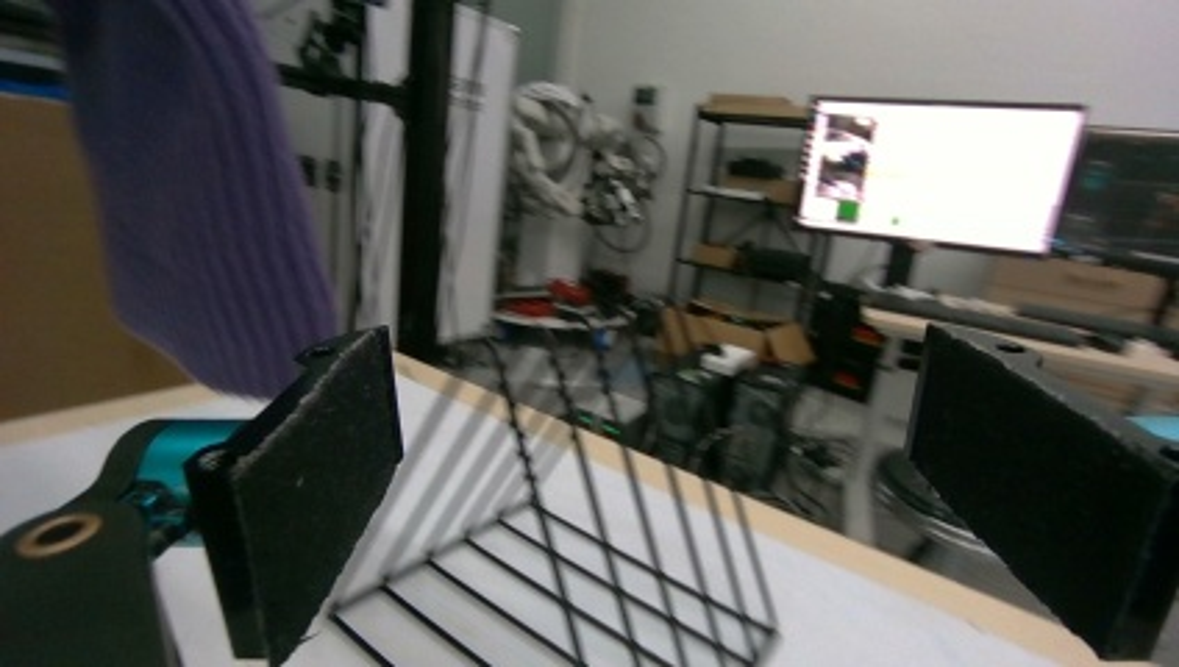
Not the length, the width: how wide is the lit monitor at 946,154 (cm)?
34.1 cm

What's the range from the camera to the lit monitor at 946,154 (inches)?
59.3 in

